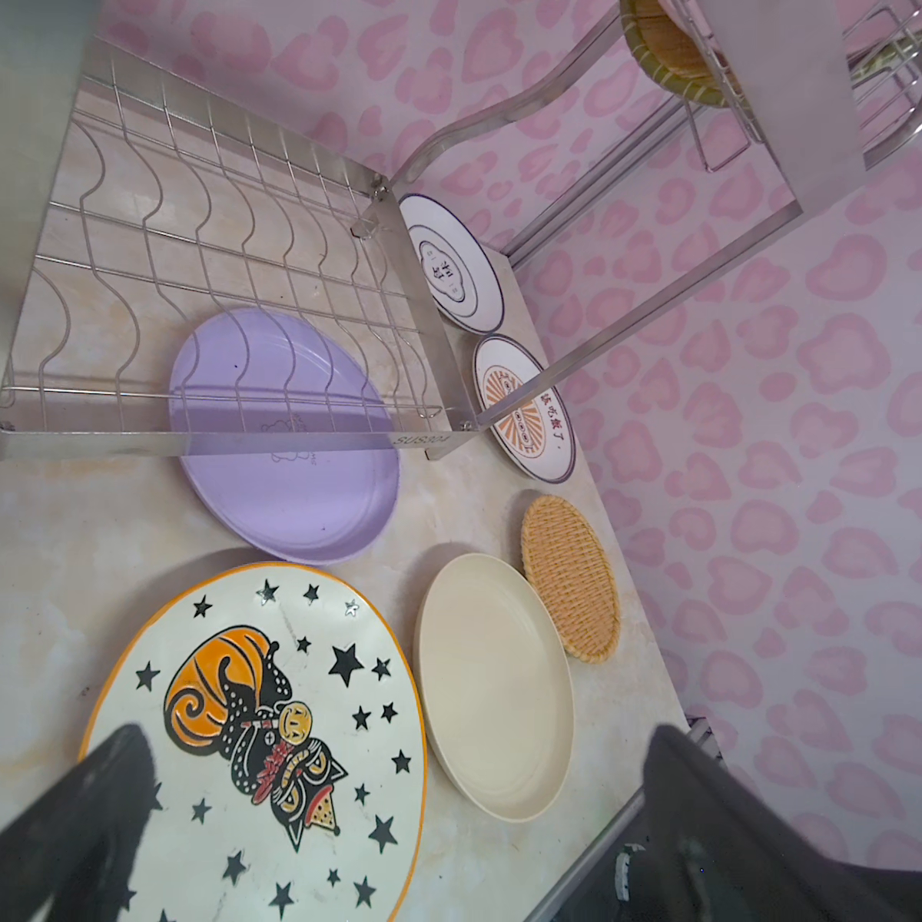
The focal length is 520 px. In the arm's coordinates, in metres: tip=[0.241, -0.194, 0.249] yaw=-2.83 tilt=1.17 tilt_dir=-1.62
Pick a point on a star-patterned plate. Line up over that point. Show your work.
Star-patterned plate: pixel (260, 680)
Where the gripper would land: (65, 798)
Error right in the picture ≈ 0.089 m
Error up in the picture ≈ 0.060 m
Picture right, in the arm's axes = (cos(yaw), sin(yaw)) = (cos(-2.83), sin(-2.83)) = (-0.952, -0.307)
Picture up, in the arm's axes = (-sin(yaw), cos(yaw)) = (0.307, -0.952)
Move = error right × picture right + error up × picture up = 0.089 × (-0.952, -0.307) + 0.060 × (0.307, -0.952) = (-0.066, -0.084) m
Target = tip + move = (0.241, -0.194) + (-0.066, -0.084) = (0.175, -0.278) m
Distance to move = √((-0.066)² + (-0.084)²) = 0.107 m
Lined up before moving (within 0.02 m)? 0.107 ≥ 0.02, so no
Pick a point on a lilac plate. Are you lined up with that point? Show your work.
Lilac plate: pixel (306, 504)
Where the gripper would land: (65, 798)
Error right in the picture ≈ 0.111 m
Error up in the picture ≈ 0.183 m
Picture right, in the arm's axes = (cos(yaw), sin(yaw)) = (cos(-2.83), sin(-2.83)) = (-0.952, -0.307)
Picture up, in the arm's axes = (-sin(yaw), cos(yaw)) = (0.307, -0.952)
Move = error right × picture right + error up × picture up = 0.111 × (-0.952, -0.307) + 0.183 × (0.307, -0.952) = (-0.049, -0.208) m
Target = tip + move = (0.241, -0.194) + (-0.049, -0.208) = (0.192, -0.402) m
Distance to move = √((-0.049)² + (-0.208)²) = 0.214 m
Lined up (within 0.02 m)? 0.214 ≥ 0.02, so no
